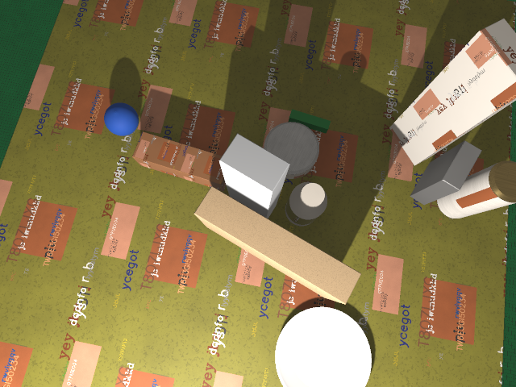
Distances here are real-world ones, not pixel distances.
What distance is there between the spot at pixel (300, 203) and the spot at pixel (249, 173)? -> 13.7 cm.
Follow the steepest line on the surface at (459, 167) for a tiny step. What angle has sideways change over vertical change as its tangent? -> 90°.
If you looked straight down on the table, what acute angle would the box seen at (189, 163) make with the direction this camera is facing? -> 76°.
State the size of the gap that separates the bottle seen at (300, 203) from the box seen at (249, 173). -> 1.5 cm.
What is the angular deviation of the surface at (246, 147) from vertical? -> 90°.
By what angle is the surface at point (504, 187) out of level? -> 0°.
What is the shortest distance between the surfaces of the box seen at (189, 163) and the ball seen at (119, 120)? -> 2.3 cm.
